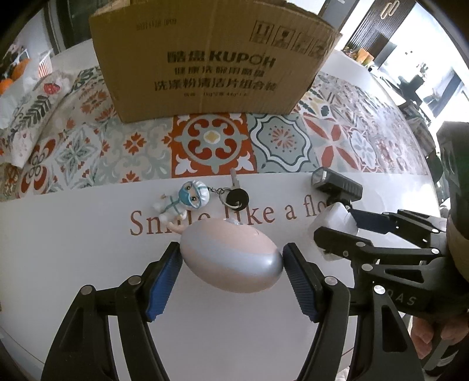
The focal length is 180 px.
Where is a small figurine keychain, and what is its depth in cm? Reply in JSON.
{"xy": [193, 196], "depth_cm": 14.9}
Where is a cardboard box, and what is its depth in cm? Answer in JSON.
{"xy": [170, 57], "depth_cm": 11.6}
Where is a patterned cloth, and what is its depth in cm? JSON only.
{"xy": [339, 127], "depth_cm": 25.8}
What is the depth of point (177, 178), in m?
0.178
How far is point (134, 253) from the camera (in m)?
0.147
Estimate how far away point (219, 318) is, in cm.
14.4
